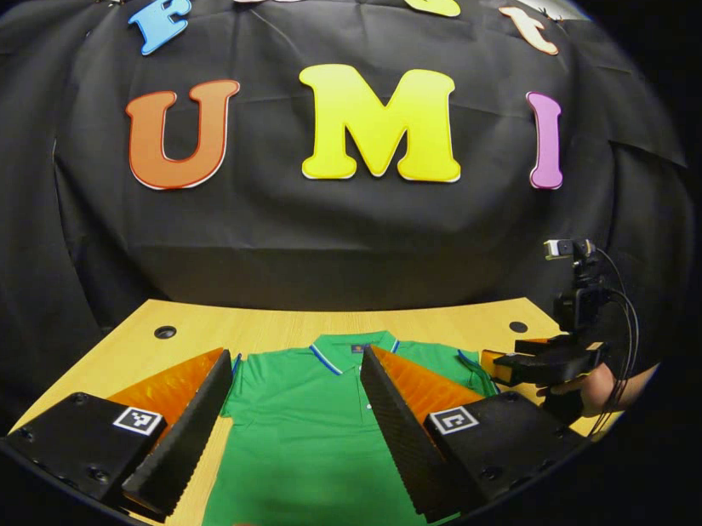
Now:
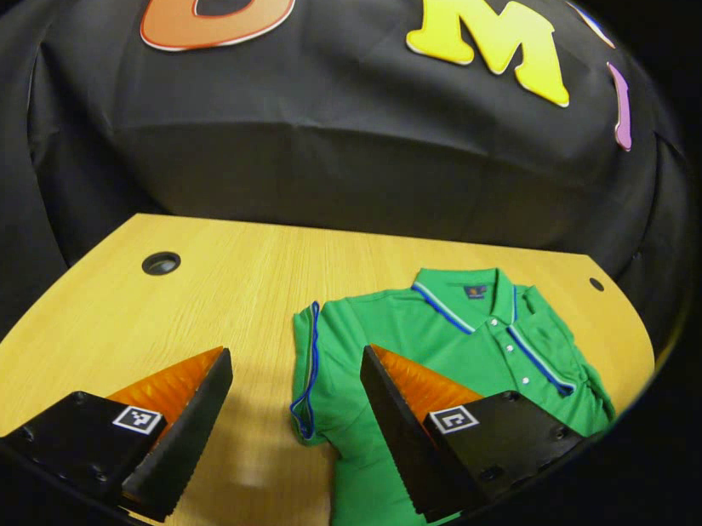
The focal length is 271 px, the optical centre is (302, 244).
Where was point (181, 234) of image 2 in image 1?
[178, 314]
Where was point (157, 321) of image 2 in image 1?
[163, 362]
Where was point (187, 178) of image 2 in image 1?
[179, 279]
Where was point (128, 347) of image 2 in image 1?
[148, 374]
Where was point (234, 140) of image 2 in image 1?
[203, 257]
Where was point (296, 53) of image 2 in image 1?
[231, 190]
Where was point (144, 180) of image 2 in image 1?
[151, 279]
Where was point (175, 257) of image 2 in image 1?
[173, 328]
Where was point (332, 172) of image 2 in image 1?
[265, 274]
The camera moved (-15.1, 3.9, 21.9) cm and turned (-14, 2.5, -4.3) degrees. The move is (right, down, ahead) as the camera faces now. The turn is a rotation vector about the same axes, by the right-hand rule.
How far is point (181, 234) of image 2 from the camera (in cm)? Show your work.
Match in image 1: (178, 314)
Lens distortion: too large to triangulate
Estimated depth ≈ 36.8 cm
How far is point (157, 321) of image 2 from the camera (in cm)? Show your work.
Match in image 1: (163, 362)
Lens distortion: too large to triangulate
Estimated depth ≈ 22.2 cm
